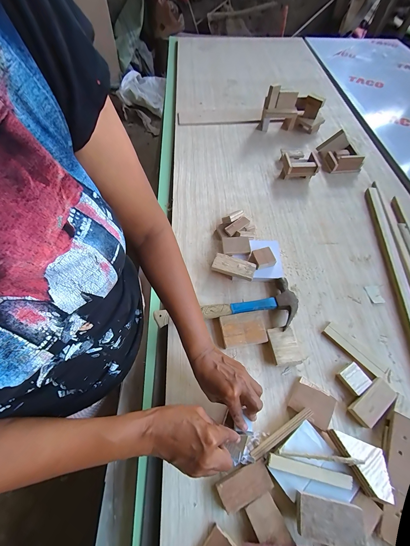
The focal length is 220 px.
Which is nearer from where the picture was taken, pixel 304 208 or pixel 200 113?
pixel 304 208

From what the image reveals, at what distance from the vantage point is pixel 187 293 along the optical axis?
1.124 feet

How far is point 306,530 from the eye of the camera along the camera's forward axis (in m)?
0.279

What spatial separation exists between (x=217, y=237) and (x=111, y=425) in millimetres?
422

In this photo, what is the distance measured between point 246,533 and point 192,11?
2904 mm

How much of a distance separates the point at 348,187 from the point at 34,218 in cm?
76.3

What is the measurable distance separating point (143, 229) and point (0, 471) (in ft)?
0.937

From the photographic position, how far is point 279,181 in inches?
25.87

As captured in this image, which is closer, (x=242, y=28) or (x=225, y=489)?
(x=225, y=489)

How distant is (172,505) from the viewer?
1.038ft

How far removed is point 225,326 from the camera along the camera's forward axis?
42.6cm

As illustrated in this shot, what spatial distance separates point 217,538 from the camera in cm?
29.5

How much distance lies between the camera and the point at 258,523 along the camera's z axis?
0.296m

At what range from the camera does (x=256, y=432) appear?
0.358m

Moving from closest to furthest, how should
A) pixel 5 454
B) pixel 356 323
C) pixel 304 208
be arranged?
pixel 5 454 → pixel 356 323 → pixel 304 208

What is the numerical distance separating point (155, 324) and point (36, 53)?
393 millimetres

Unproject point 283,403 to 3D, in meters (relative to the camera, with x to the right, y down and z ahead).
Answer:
(0.134, 0.224, 0.380)

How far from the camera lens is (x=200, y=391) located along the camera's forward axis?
0.390 m

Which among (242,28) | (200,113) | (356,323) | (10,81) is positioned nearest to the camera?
(10,81)

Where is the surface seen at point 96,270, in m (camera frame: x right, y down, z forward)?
(-0.090, -0.002, 0.184)

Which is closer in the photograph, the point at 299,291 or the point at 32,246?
the point at 32,246

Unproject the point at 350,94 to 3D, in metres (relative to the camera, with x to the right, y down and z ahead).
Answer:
(0.630, -0.774, 0.962)

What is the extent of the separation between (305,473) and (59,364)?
0.357 meters
